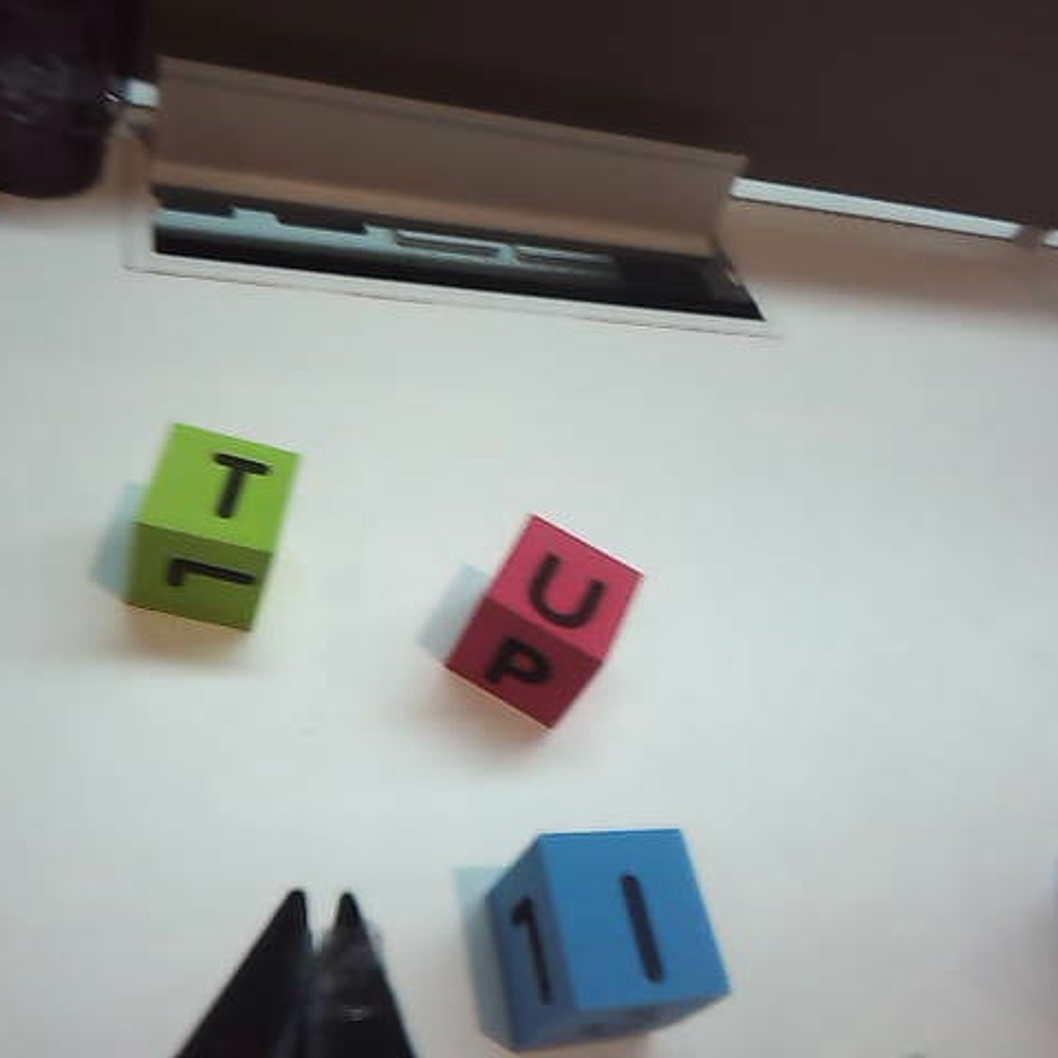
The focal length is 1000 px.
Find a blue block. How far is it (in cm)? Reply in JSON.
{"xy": [600, 937], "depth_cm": 29.2}
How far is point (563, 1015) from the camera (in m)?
0.29
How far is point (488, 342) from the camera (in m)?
0.54
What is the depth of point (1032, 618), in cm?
51.7
